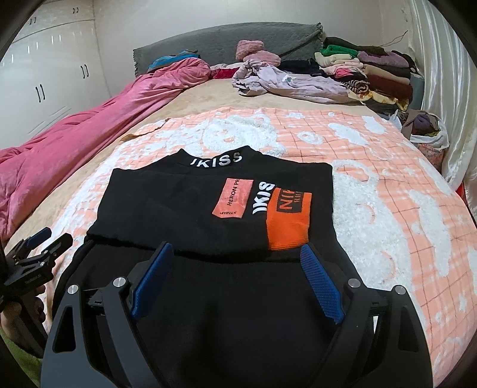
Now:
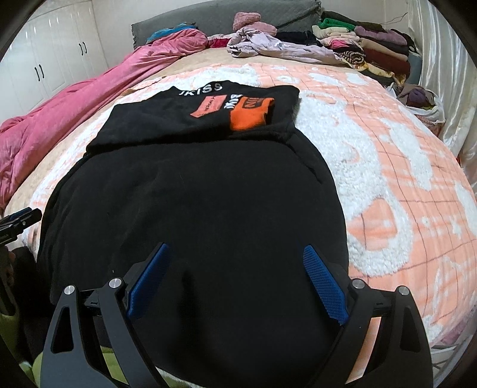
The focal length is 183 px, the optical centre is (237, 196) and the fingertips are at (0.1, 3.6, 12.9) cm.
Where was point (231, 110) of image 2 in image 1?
[265, 220]
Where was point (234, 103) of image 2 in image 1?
[265, 199]
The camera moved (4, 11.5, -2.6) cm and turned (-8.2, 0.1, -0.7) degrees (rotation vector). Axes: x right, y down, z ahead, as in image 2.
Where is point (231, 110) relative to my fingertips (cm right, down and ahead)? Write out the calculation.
Same point in image 1: (265, 220)
Lens distortion: too large to triangulate
Estimated depth ~ 23.3 cm
Right of the camera ~ -0.8 cm
Down from the camera ~ -11.8 cm
Offset = (right, down, depth) - fingertips = (-0.8, -11.8, 23.3) - (0.1, 3.6, 12.9) = (-0.9, -15.4, 10.4) cm
Would closing now pinch that exact spot? no
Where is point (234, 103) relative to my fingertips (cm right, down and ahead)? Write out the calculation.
Same point in image 1: (265, 199)
Lens distortion: too large to triangulate
Estimated depth ~ 25.4 cm
Right of the camera ~ -0.5 cm
Down from the camera ~ -14.2 cm
Offset = (right, down, depth) - fingertips = (-0.5, -14.2, 25.4) - (0.1, 3.6, 12.9) = (-0.6, -17.8, 12.5) cm
Would closing now pinch that exact spot? no
